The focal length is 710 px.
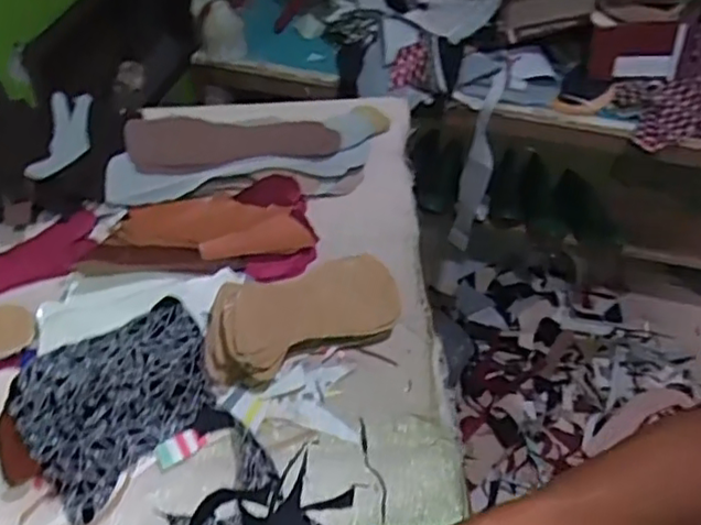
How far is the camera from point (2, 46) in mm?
1246

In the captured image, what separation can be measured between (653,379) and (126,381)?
1.178 metres

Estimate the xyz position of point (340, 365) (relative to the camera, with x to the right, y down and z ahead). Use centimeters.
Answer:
(-1.0, 9.9, 68.1)

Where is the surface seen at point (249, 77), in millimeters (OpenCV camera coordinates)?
(-173, -317, 1197)

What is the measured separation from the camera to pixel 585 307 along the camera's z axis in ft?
5.181

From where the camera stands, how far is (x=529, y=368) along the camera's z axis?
1496 millimetres

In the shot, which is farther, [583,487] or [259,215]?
[259,215]

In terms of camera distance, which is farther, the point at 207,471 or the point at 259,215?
the point at 259,215

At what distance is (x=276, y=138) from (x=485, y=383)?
0.833 meters

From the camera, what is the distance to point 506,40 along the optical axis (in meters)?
1.123

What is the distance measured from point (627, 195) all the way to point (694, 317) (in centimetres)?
31.7

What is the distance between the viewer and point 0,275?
2.459 ft

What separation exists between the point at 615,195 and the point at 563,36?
50.4 cm

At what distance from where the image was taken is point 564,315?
1548 millimetres

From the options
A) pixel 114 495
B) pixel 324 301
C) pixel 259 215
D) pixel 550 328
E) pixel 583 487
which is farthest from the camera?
pixel 550 328

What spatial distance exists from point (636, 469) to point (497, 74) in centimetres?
84.2

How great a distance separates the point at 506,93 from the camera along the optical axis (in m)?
1.126

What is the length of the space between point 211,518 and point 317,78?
31.24 inches

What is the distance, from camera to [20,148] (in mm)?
774

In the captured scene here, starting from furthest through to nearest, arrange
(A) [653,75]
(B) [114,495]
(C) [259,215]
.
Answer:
(A) [653,75] → (C) [259,215] → (B) [114,495]

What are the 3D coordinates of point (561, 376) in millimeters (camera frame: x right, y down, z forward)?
(431, 235, 1482)

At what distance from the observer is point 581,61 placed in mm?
1137

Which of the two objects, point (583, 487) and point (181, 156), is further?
point (181, 156)
